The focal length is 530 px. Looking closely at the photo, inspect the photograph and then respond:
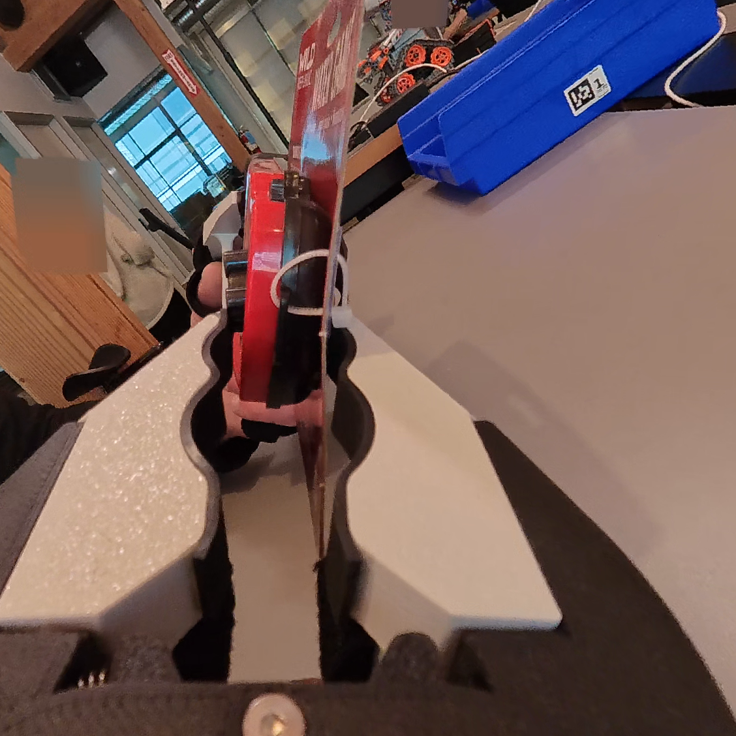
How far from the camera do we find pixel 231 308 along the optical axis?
132 mm

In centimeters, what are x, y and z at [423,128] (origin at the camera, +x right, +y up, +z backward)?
(6.5, 33.0, -74.6)

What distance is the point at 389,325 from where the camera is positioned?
1.612 feet

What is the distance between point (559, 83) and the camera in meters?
0.575

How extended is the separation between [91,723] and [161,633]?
2.0 centimetres

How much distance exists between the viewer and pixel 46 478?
0.074 meters

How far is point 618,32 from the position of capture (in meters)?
0.564

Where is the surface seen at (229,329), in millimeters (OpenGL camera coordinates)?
(-35, 9, -125)

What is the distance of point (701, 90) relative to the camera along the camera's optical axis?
0.507m

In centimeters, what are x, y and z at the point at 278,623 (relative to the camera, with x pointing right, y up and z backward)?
(-5.0, -13.4, -27.1)

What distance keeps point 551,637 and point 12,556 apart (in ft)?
0.222

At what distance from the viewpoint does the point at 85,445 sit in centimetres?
8.1

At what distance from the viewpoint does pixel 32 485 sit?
7.2cm

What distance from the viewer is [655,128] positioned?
49.8 cm
